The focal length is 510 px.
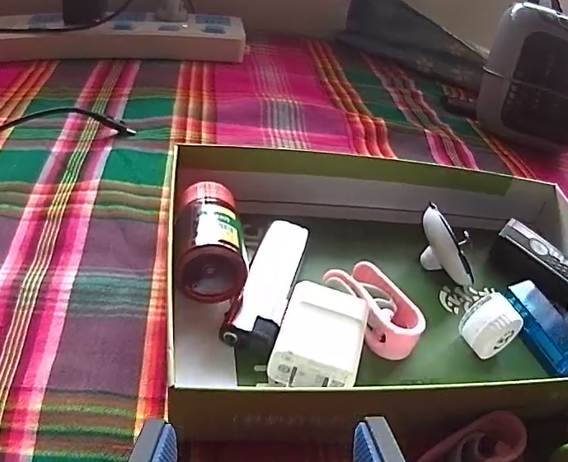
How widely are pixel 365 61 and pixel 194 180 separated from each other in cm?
33.8

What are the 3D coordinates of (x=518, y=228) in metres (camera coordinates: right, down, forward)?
(0.136, -0.005, 0.275)

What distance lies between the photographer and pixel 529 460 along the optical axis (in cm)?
18.6

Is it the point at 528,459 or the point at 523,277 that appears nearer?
the point at 528,459

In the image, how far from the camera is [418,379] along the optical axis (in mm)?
208

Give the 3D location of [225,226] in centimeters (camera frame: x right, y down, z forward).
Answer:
(-2.4, -0.2, 21.1)

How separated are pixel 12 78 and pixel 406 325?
0.370 metres

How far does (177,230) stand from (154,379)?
6.5 centimetres

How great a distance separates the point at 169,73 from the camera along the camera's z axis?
1.361 ft

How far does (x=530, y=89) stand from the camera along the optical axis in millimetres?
404

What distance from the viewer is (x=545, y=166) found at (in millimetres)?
426

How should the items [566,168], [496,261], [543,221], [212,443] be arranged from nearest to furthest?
[212,443], [496,261], [543,221], [566,168]

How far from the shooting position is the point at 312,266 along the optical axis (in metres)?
0.249

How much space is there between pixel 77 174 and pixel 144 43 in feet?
0.667

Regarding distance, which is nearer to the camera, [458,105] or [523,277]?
[523,277]

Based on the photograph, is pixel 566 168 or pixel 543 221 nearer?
pixel 543 221

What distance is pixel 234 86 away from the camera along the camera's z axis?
0.411 m

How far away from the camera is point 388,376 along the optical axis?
0.676ft

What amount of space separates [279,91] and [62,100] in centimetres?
17.7

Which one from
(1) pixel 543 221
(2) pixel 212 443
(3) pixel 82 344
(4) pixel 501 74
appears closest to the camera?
(2) pixel 212 443

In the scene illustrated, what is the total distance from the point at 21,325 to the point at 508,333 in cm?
21.7

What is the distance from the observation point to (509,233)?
0.882 feet

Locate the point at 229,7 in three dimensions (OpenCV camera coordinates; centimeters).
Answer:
(-5.7, -25.1, 52.6)
